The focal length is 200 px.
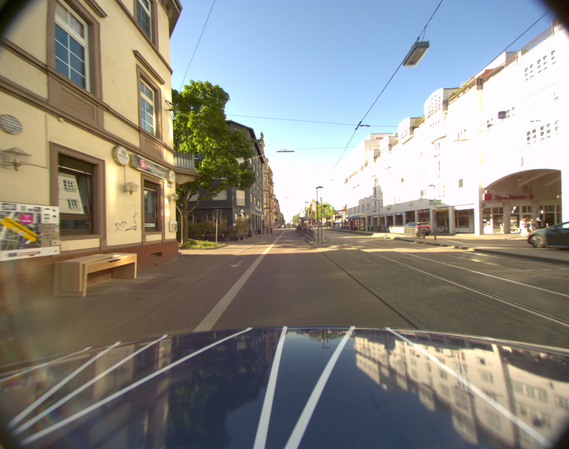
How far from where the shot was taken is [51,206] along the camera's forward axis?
14.7 feet

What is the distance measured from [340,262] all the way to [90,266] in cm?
784

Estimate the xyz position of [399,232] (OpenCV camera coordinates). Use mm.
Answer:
(12772, 603, 22352)

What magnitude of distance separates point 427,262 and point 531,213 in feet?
78.7

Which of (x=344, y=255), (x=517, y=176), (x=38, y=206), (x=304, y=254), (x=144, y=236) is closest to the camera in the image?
(x=38, y=206)

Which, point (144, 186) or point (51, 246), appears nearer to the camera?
point (51, 246)

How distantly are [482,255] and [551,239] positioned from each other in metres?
3.86

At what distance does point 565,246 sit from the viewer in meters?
9.55

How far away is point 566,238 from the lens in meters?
9.54

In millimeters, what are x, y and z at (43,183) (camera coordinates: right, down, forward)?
(-5284, -949, 4367)

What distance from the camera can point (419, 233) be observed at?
60.7 feet

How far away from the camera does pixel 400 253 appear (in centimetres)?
1110

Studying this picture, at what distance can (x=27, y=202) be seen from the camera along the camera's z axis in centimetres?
410

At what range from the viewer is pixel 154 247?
25.5 feet

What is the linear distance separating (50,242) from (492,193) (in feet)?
105

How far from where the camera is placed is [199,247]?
46.5ft

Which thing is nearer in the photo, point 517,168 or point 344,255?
point 344,255

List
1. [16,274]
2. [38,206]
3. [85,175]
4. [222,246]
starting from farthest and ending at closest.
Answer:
1. [222,246]
2. [85,175]
3. [38,206]
4. [16,274]

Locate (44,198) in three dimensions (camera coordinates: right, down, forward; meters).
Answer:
(-5.27, -0.60, 4.37)

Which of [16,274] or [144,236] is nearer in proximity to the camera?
[16,274]

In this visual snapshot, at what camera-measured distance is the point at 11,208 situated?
12.7 ft

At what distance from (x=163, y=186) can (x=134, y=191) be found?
180 cm

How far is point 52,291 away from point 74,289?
563 mm
